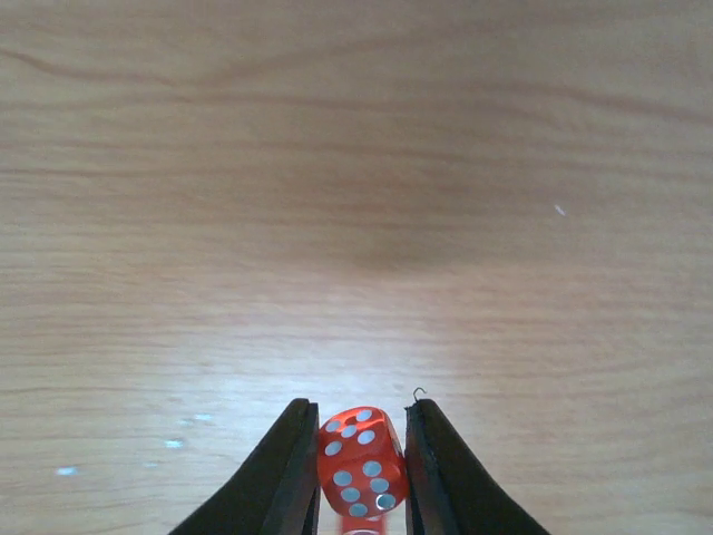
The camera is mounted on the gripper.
What depth would a depth sensor at the camera report for pixel (328, 155), in cm?
13.0
How far is pixel (569, 180) to pixel (339, 185), in cm?
7.0
How far away from the viewer does pixel (653, 389) sit, in cm?
14.7
Need depth of pixel (339, 185) from the camera. Measure in cm.
13.2
dist pixel (628, 127) to pixel (328, 155), in cm?
9.0
Quick check: how far is pixel (476, 429) from pixel (653, 389), in cm?
6.1
